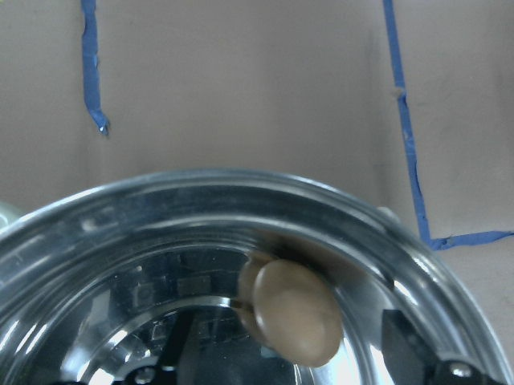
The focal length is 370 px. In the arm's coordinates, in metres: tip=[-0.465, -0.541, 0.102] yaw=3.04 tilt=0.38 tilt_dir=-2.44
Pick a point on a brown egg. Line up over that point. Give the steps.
Brown egg: at (295, 305)
Going straight down, the gripper lands at: (272, 318)
Error right in the image ≈ 0.011 m
Error up in the image ≈ 0.005 m
Image right, in the arm's axes = (cos(yaw), sin(yaw)) = (cos(3.04), sin(3.04)) = (-0.995, 0.101)
Image up, in the arm's axes = (-sin(yaw), cos(yaw)) = (-0.101, -0.995)
Move = error right × image right + error up × image up = 0.011 × (-0.995, 0.101) + 0.005 × (-0.101, -0.995) = (-0.011, -0.004) m
Target = tip + move = (-0.465, -0.541) + (-0.011, -0.004) = (-0.476, -0.545) m
Length of the move = √((-0.011)² + (-0.004)²) = 0.012 m
Lined up before the move (within 0.02 m)? 0.012 < 0.02, so yes
